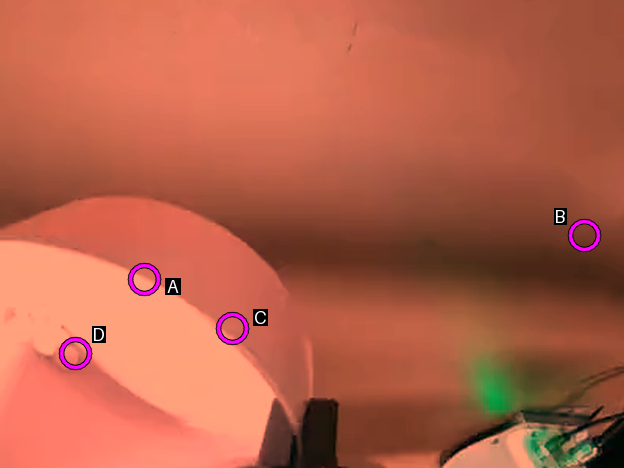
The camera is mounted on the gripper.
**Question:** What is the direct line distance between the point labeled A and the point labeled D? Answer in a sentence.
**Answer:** In the real scene, the point labeled A and the point labeled D are separated by 9.4 cm, point to point.

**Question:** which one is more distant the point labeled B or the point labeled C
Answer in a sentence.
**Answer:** Measured from the camera, the farther of the point labeled B and the point labeled C is the point labeled B.

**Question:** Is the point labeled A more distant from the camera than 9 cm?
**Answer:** yes

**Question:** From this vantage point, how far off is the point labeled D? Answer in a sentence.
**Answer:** From the viewpoint of this photo, the point labeled D is 20.0 cm away.

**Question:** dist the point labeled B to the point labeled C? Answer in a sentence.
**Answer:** Measured point to point, the point labeled B and the point labeled C are 47.4 cm apart.

